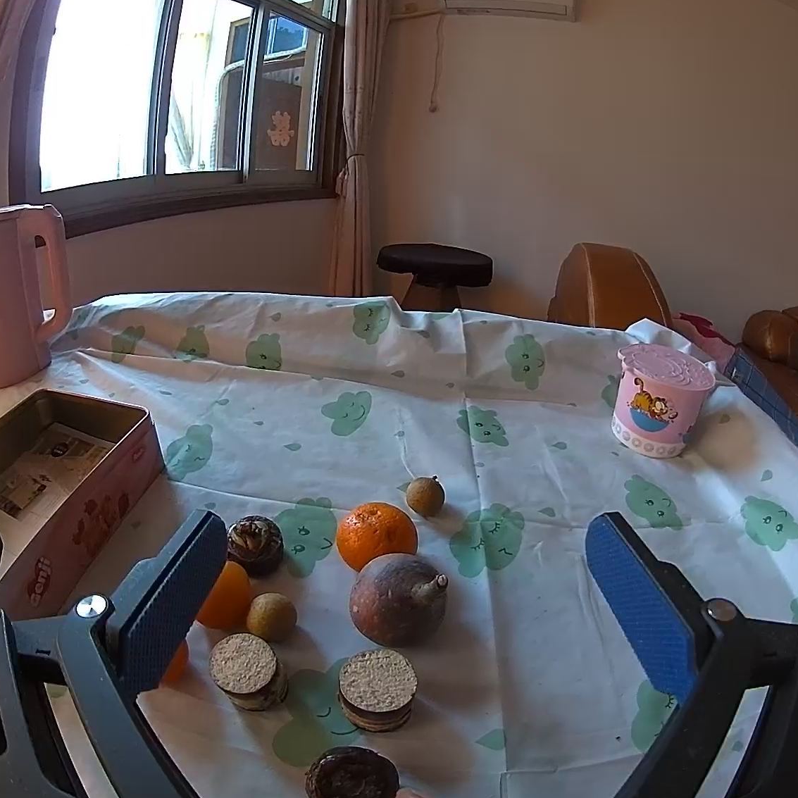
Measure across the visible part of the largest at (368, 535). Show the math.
Physical size ~ 4.5 cm
Endpoints: (337, 545), (412, 521)
Apparent size = sqrt((412 - 337)**2 + (545 - 521)**2) = 79 px
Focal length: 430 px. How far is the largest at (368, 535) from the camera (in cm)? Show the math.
Distance = focal length * physical size / apparent size = 430 * 4.5 / 79 = 24.5 cm
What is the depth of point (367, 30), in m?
1.747
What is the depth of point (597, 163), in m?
2.006
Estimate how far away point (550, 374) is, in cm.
45.1
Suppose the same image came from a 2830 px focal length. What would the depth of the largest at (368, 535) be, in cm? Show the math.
Distance = focal length * physical size / apparent size = 2830 * 4.5 / 79 = 161.2 cm
